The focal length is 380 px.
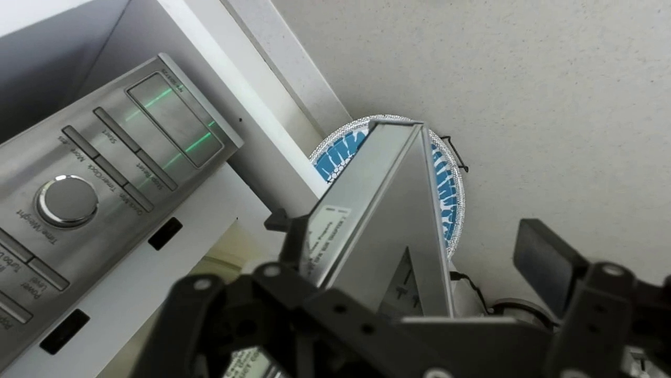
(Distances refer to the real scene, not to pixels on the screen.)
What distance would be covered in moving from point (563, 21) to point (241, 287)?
0.689 m

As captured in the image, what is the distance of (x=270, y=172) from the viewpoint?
344 millimetres

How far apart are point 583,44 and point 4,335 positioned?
30.00 inches

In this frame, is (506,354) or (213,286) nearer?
(506,354)

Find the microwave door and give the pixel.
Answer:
(396, 226)

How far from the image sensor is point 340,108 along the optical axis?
92.2 centimetres

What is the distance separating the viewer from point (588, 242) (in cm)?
85.6

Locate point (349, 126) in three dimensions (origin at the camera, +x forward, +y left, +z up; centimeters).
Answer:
(75.1, -2.2, 12.5)

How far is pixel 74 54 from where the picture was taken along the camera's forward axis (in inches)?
11.38

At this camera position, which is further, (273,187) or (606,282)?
(273,187)

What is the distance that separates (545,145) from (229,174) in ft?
2.158

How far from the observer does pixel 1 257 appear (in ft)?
0.643

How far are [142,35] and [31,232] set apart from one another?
172 millimetres

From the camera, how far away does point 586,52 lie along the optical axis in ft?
2.033

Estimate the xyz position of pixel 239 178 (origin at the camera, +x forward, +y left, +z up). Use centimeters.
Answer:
(34.2, 8.8, 1.1)

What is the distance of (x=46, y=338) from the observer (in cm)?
22.5

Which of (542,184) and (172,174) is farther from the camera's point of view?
(542,184)

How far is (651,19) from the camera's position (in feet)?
1.819
